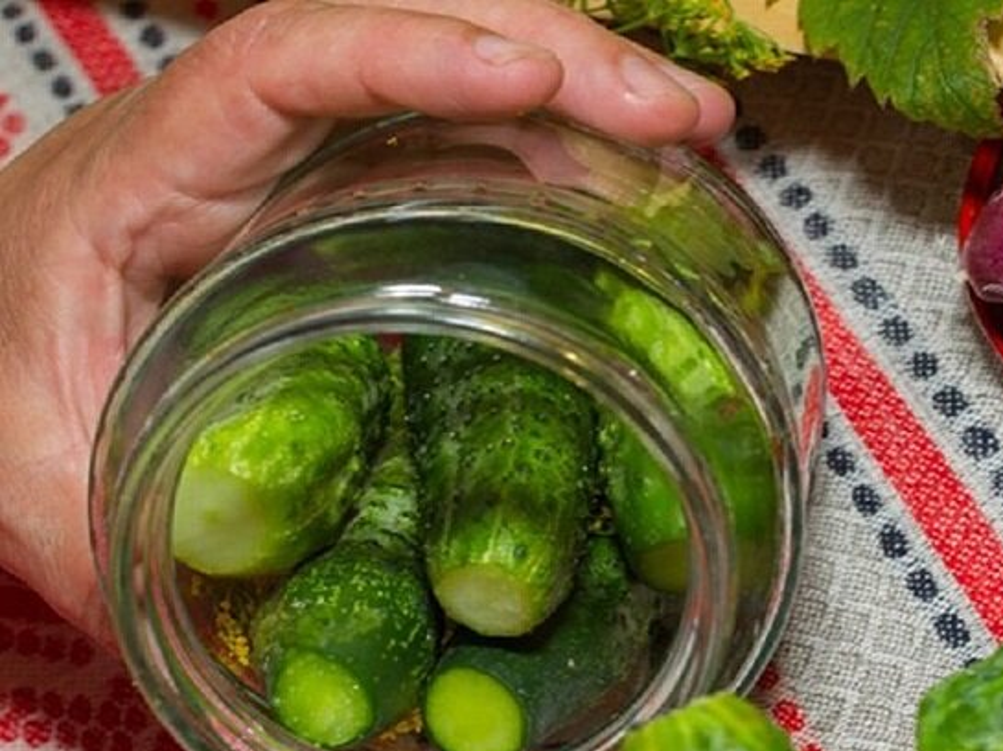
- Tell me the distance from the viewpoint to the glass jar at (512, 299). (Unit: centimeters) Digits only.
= 43.3
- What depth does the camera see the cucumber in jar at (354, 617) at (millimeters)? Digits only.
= 455
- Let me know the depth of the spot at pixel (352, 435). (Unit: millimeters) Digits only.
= 470
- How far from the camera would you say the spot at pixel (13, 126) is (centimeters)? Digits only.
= 62.1
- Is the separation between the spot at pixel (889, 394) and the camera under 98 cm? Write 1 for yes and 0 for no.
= 1
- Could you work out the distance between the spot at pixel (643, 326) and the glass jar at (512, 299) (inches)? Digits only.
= 0.8
